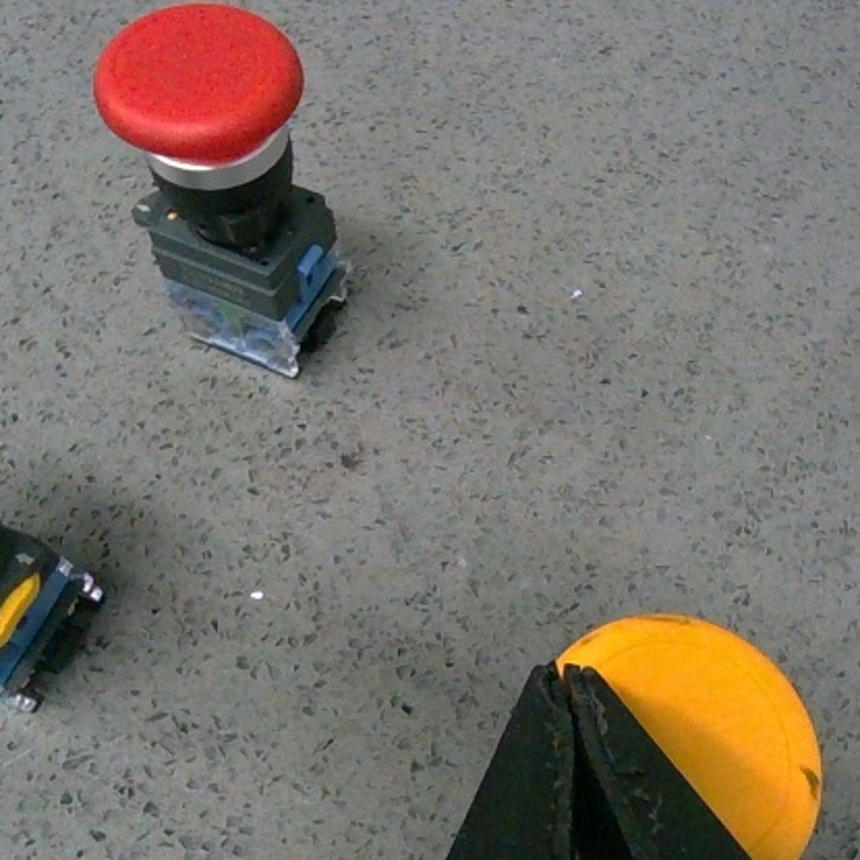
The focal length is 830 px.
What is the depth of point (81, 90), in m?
0.26
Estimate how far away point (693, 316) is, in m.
0.24
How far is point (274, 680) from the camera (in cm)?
18.6
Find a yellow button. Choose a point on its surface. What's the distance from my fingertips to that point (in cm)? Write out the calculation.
Where the fingertips would meet: pixel (531, 692), depth: about 10.0 cm
Yellow button: pixel (718, 747), depth: about 10.5 cm
Forward = object depth - fingertip depth = 10.5 - 10.0 = 0.5 cm
Right of the fingertips: about 2.4 cm
Down from the fingertips: about 0.8 cm
Total distance = sqrt(forward^2 + right^2 + down^2) = sqrt(0.5^2 + 2.4^2 + 0.8^2) = 2.6 cm
